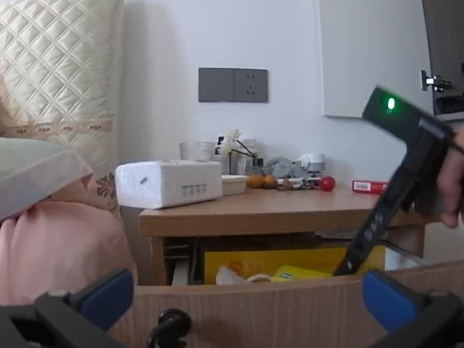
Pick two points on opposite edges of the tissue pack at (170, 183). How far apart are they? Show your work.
Real size ≈ 16.0 cm
Opposite edges: (115, 187), (222, 180)
Size in the image = √((222 − 115)² + (187 − 180)²) = 107 px
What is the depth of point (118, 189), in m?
0.468
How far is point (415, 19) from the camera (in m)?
0.896
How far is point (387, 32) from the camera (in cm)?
88.5
